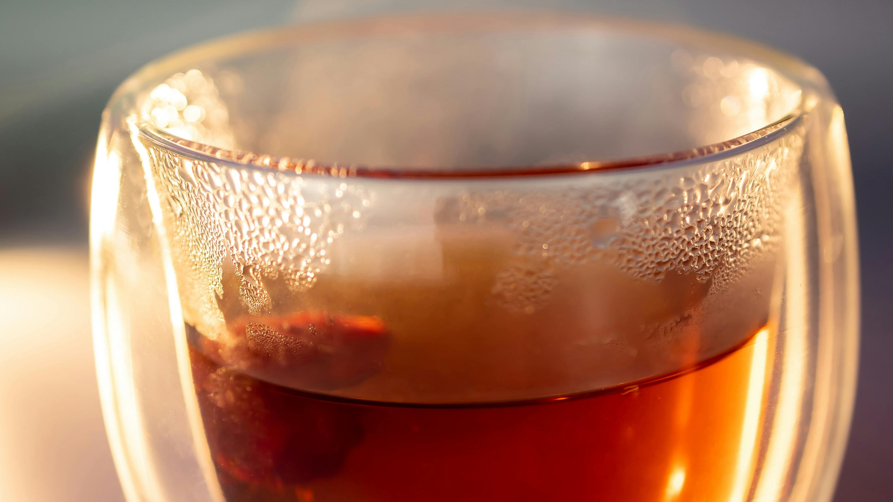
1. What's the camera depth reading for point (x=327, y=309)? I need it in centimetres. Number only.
18
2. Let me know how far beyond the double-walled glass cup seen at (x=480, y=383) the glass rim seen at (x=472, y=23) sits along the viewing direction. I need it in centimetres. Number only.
4
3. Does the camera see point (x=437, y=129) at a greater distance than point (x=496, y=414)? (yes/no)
Yes.
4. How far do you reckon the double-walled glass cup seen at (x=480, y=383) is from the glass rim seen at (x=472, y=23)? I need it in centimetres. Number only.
6
